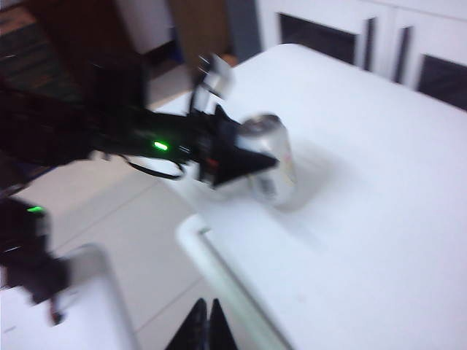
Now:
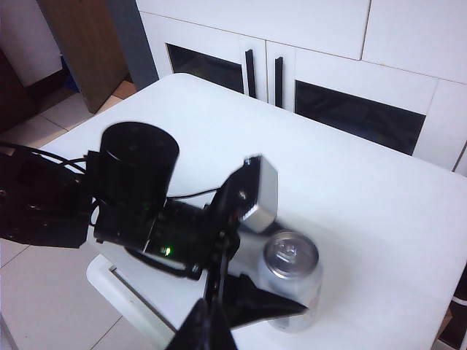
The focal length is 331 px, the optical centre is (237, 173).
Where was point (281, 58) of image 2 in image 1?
[410, 28]
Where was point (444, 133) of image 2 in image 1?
out of view
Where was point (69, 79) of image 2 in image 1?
[174, 51]
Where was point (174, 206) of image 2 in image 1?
moved
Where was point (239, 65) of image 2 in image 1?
[355, 36]
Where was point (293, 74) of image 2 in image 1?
[423, 46]
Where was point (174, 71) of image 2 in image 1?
[281, 42]
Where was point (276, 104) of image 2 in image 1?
[395, 81]
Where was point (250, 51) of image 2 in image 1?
[370, 19]
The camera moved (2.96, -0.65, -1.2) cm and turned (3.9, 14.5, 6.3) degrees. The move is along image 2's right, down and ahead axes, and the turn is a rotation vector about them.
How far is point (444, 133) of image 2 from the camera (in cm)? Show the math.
In image 1: out of view, so can't triangulate
Depth by eye ≈ 56.4 cm
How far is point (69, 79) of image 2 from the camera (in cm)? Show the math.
In image 1: (174, 51)
Lens distortion: small
With the camera's turn undone = (174, 51) rotated by (-3.9, -14.5, -6.3) degrees = (70, 79)
Shift in x = 70 − 69 = 1 px, too small to triangulate
Depth by eye ≈ 245.8 cm
